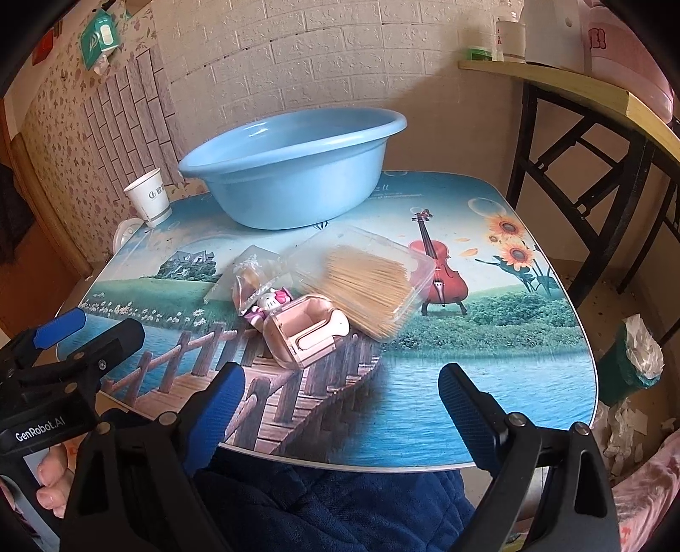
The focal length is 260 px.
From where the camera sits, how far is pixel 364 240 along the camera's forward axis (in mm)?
233

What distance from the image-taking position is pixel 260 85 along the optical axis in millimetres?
547

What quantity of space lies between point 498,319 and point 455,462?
10.2 cm

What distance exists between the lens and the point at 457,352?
14.7cm

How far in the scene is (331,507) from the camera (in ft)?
0.387

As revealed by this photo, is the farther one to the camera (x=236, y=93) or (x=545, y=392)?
(x=236, y=93)

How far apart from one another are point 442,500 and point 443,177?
14.56 inches

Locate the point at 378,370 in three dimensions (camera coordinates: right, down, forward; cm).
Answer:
(2.3, 4.6, 14.7)

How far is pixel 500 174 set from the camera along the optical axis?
638mm

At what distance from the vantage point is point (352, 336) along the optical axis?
6.51 inches

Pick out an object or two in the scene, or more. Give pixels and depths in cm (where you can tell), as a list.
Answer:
- green bin [633, 357]
- clear snack bag [251, 278]
- paper cup [149, 204]: 31.5 cm
- pink earbud case [304, 336]: 13.7 cm
- light blue basin [293, 170]: 18.5 cm

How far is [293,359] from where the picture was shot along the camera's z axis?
13.5 centimetres

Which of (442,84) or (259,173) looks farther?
(442,84)

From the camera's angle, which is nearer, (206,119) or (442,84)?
(442,84)

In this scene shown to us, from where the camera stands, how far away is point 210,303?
201 millimetres

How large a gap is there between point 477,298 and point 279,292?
0.144 meters

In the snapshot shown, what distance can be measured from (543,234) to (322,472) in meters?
1.053

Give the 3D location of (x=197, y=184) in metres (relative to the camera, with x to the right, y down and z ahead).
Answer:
(-0.546, -0.411, 0.824)
